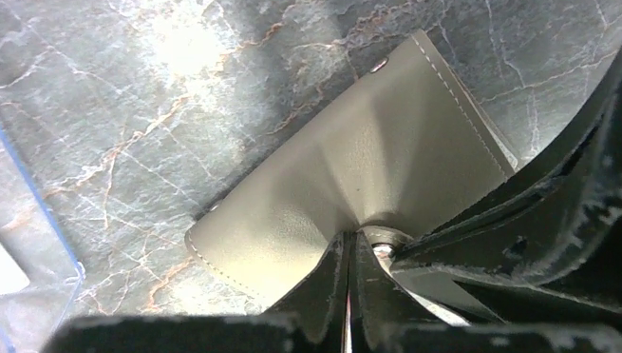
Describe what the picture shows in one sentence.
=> A black gripper reaches over a greyish-brown, leather-like folded case with stitched edges on a grey marble-patterned surface, with part of a clear plastic container at the left.
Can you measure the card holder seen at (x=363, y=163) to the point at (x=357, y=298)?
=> Approx. 58 millimeters.
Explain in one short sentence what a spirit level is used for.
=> A spirit level is used to check whether a surface is level or upright.
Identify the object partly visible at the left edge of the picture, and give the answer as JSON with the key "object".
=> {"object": "clear plastic container"}
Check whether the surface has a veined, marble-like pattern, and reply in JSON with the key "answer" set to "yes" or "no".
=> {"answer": "yes"}
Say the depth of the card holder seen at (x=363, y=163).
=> Approx. 135 millimeters.
